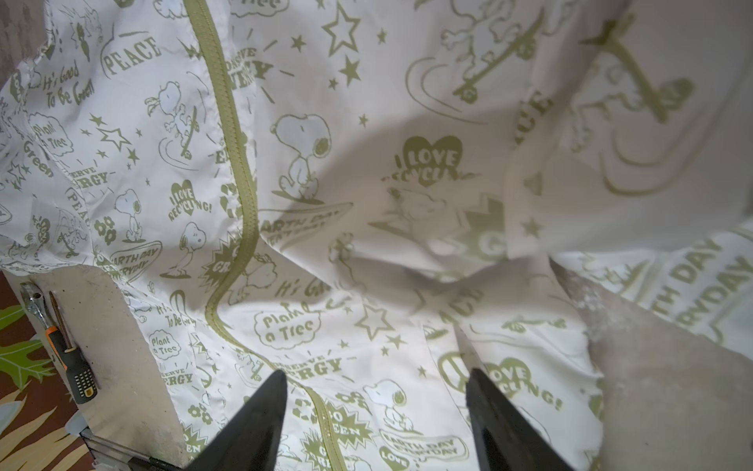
The correct sideways move for the gripper to avoid the cloth seen at [322, 174] is to the right.
To get to the spot where the cloth seen at [322, 174] is, the zipper seen at [244, 192] should go, by the camera's axes, 7.6 cm right, 0.4 cm up and 4.9 cm back.
